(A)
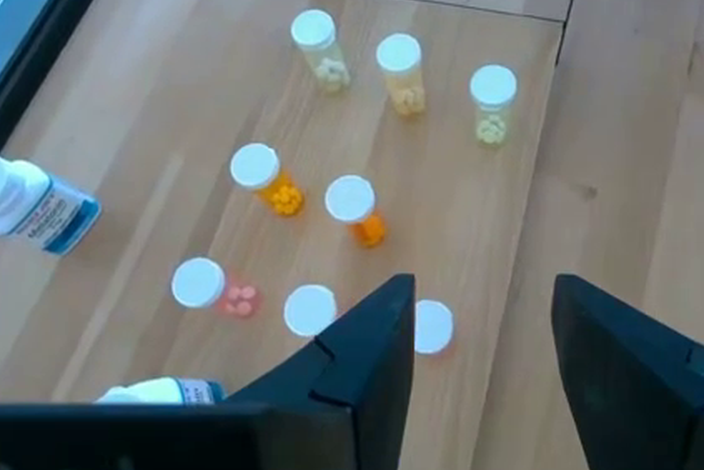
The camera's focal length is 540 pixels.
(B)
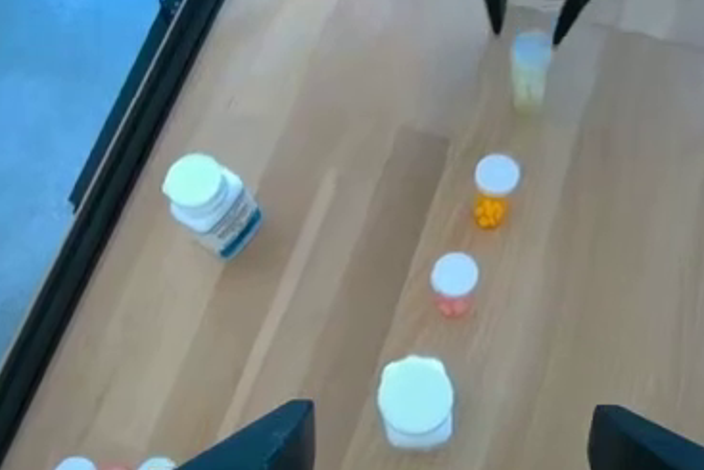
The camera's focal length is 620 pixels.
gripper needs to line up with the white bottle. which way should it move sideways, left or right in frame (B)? left
